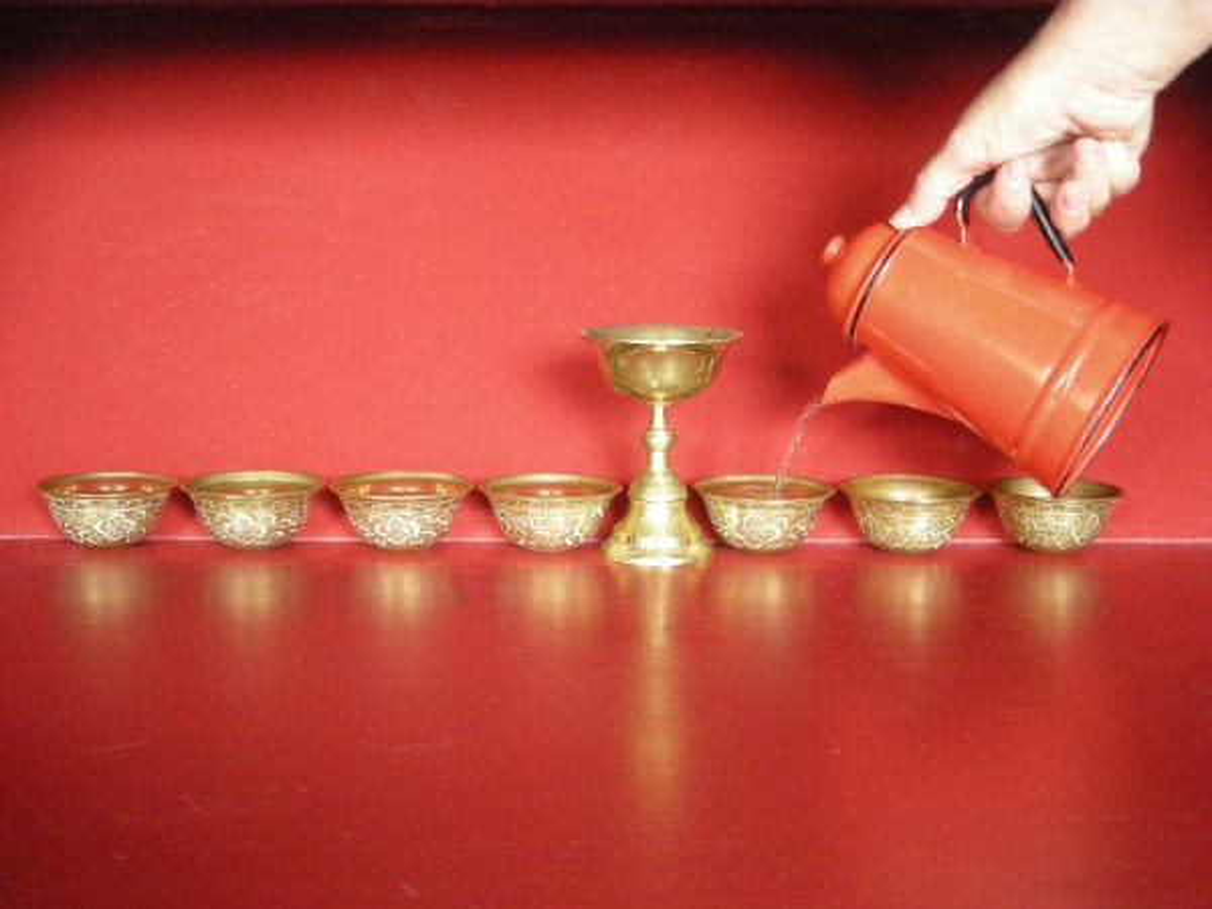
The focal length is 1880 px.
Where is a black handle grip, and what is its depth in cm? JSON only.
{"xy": [1035, 213], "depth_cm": 92.7}
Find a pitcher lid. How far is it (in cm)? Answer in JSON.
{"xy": [855, 271], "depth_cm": 93.6}
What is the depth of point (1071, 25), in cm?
83.9
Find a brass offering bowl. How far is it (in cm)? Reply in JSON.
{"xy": [550, 508], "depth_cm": 109.1}
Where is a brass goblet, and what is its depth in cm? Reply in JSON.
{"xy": [659, 388], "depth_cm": 107.5}
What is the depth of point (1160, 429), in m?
1.156
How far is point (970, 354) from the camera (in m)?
0.915
